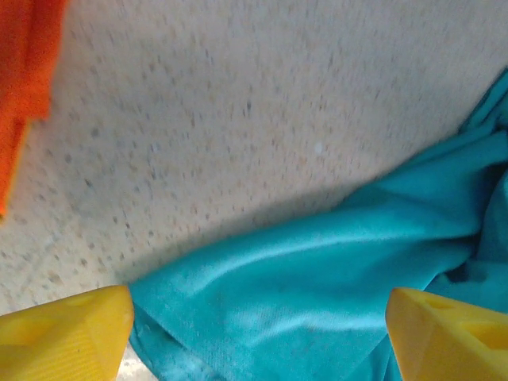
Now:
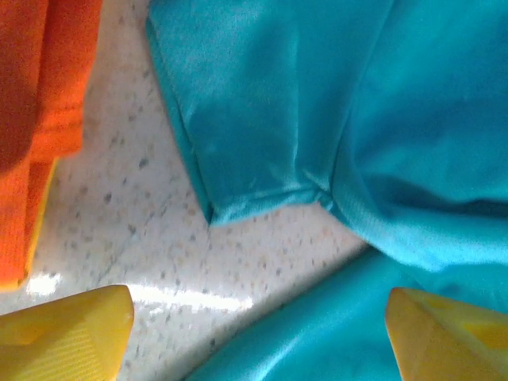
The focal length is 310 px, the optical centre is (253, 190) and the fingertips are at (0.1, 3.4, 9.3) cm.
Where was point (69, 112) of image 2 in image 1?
[40, 85]
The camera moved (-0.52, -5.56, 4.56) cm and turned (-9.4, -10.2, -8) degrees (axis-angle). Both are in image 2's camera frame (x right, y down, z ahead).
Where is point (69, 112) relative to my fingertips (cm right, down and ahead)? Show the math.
Match in image 1: (40, 85)
Lens distortion: small
Corrected for the turn = (40, 85) rotated by (9.4, 10.2, 8) degrees = (120, 13)
Shift in y = 13 − 112 = -99 px
Pixels from centre = 13 − 190 = -177 px
Depth = (focal length × move down − pixels from centre × move ahead) ÷ shift = (310 × (-5.56) − (-177) × 4.56) ÷ (-99) = (-1723.6 − (-807.12)) ÷ (-99) = -916.48 ÷ (-99) = 9.3 cm
Right of the camera = (x − centre x) × depth ÷ focal length = (69 − 253) × 9.3 ÷ 310 = -5.5 cm
Down from the camera = (y − centre y) × depth ÷ focal length = (112 − 190) × 9.3 ÷ 310 = -2.3 cm
From the fingertips = (right, down, depth) − fingertips = (-5.5, -2.3, 9.3) − (0.1, 3.4, 9.3) = (-5.6, -5.7, 0.0) cm
If I closed now, would that point be between the fingertips? no
